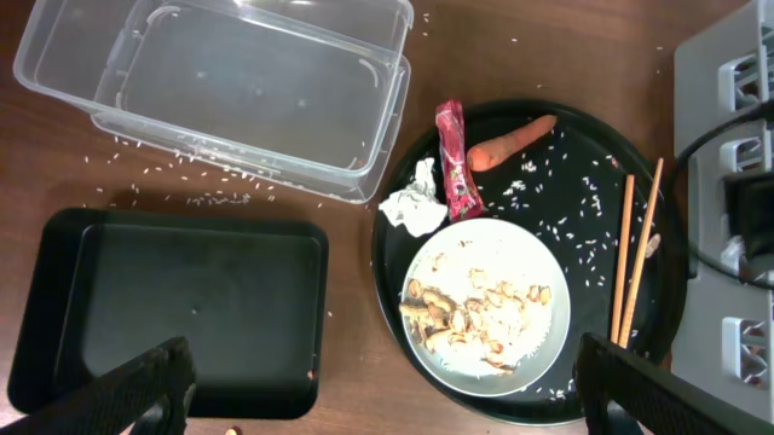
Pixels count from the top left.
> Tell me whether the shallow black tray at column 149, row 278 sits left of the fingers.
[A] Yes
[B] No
[A]
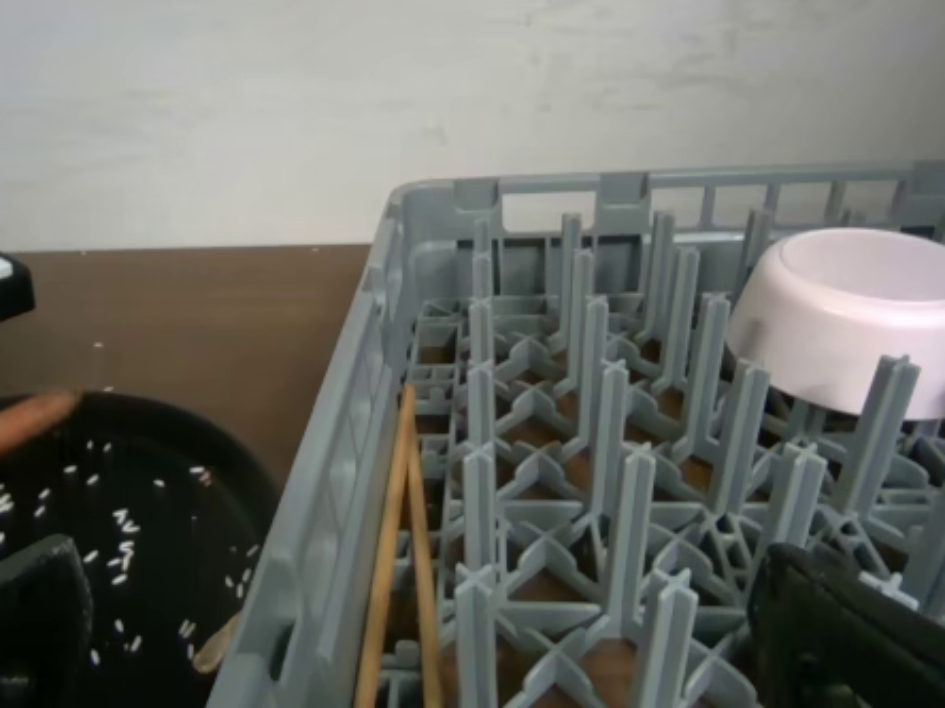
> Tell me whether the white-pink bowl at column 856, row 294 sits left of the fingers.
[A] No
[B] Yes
[A]
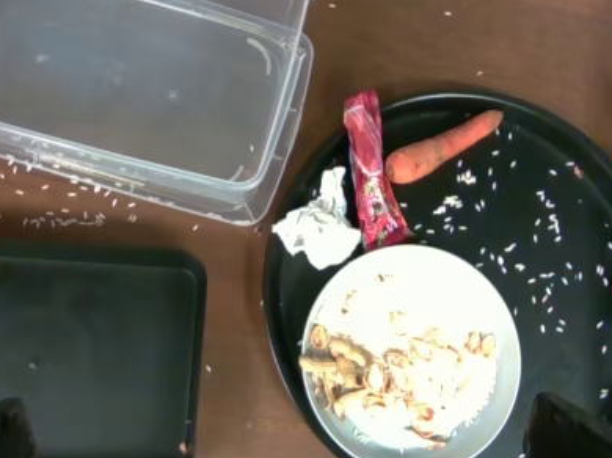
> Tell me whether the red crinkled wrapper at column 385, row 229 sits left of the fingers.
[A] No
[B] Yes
[A]
